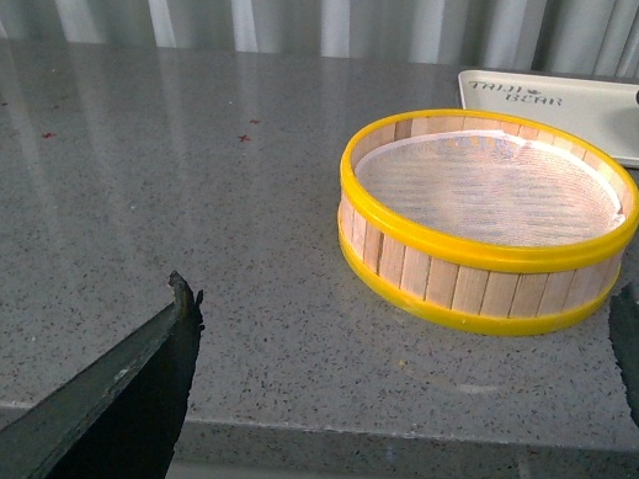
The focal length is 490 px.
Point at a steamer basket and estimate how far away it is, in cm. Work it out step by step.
Location: (478, 287)
Edges: (341, 186), (620, 256)
Apparent size = √((620 − 341)² + (256 − 186)²) = 288 px
Physical size ≈ 18.7 cm
Distance from the camera = focal length × physical size ÷ apparent size = 490 × 18.7 ÷ 288 = 31.8 cm
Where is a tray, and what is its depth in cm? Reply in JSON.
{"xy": [598, 112], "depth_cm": 67.1}
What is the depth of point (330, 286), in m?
0.342
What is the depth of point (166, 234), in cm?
38.3
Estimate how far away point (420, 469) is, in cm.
25.8
